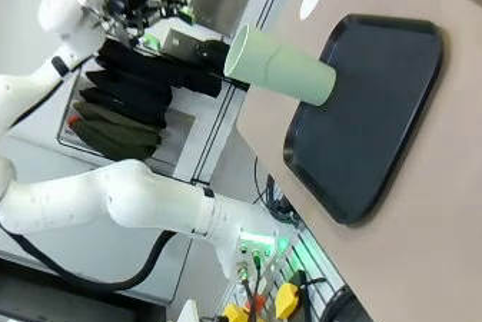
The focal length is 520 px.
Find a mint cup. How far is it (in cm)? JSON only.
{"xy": [268, 62], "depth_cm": 72.5}
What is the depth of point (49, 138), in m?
4.348
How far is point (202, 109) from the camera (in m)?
4.466
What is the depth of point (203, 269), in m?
4.232
